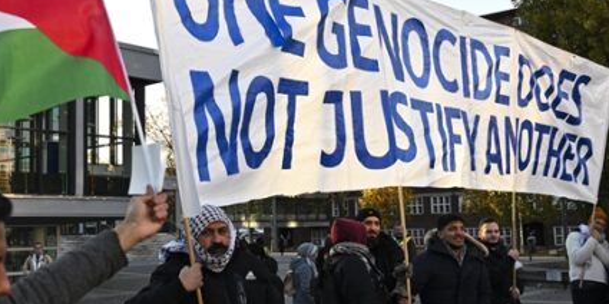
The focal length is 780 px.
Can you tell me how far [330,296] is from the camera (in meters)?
5.47

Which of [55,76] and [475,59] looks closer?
[55,76]

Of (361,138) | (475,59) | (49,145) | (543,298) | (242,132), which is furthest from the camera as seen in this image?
(49,145)

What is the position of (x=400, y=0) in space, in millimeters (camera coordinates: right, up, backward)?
(631, 999, -5250)

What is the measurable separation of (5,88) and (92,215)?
22773 millimetres

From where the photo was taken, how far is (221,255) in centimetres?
414

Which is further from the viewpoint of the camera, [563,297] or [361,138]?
[563,297]

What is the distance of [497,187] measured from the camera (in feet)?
19.6

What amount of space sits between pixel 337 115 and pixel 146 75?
71.8 feet

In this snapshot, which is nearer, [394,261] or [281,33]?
[281,33]

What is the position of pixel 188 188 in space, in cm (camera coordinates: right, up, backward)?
(-52, -16, -347)

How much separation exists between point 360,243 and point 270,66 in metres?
1.83

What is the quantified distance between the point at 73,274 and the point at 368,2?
3.09m

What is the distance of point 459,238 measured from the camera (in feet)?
19.9

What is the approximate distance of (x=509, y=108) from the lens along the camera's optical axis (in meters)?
6.18

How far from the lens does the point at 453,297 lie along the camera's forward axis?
588 cm

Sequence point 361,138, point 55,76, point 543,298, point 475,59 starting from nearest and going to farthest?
1. point 55,76
2. point 361,138
3. point 475,59
4. point 543,298

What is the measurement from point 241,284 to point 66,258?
1818 millimetres

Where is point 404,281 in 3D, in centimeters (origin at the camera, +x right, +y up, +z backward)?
(72, -94, -570)

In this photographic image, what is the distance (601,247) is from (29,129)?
19126 mm

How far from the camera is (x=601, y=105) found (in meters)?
7.25

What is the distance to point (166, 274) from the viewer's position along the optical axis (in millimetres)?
4174

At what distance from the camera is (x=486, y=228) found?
25.9ft
